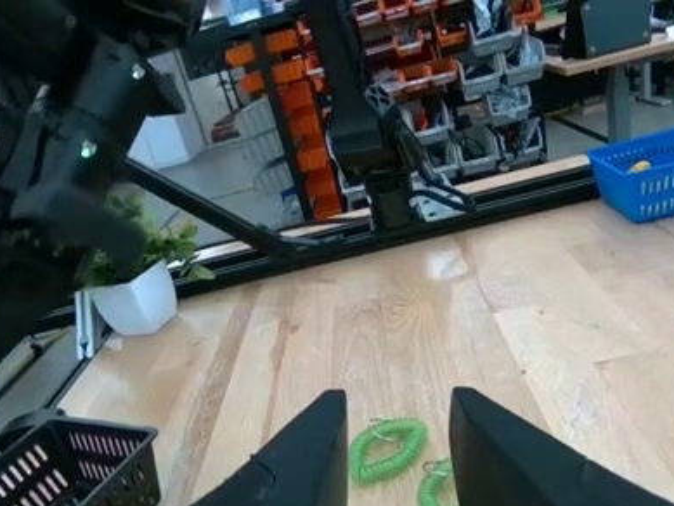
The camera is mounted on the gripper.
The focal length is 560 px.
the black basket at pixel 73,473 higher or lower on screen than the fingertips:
Lower.
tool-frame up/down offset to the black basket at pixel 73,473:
20 cm down.
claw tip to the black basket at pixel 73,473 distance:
37 cm.
